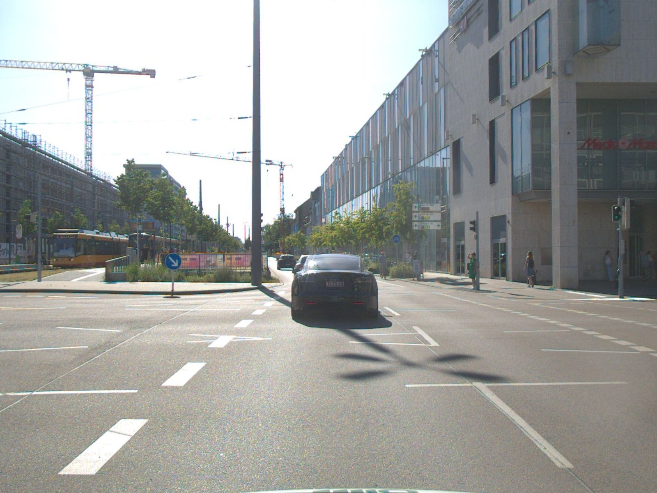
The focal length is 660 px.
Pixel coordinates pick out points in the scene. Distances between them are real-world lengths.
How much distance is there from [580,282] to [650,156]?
8.68 meters

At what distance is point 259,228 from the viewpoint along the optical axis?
30.6 meters

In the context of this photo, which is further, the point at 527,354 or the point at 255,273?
the point at 255,273

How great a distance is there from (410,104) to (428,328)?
5089 cm

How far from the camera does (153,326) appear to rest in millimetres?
13426

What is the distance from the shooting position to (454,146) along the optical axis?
47.4 meters

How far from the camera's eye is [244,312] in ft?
54.7

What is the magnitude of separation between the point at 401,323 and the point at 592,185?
24.0m

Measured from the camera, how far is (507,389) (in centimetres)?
725

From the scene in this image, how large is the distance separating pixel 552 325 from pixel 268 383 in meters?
8.03

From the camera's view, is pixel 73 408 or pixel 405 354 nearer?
pixel 73 408

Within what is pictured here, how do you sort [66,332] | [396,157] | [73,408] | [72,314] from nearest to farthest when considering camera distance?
[73,408] < [66,332] < [72,314] < [396,157]

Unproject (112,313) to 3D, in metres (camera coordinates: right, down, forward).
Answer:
(-5.31, 1.56, 16.31)

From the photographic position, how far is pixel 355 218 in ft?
220

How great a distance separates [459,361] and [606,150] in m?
28.8

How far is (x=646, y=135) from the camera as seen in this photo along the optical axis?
34.3 metres

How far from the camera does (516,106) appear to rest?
36.0 meters

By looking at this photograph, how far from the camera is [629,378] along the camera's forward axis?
792cm

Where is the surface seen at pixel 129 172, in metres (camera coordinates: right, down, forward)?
(-10.79, -3.83, 35.92)

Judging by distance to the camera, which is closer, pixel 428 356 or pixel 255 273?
pixel 428 356

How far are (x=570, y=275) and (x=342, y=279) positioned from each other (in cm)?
2000

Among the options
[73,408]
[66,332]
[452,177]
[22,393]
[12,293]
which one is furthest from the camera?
[452,177]

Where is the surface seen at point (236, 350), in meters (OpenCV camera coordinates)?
(-1.40, 1.51, 10.11)
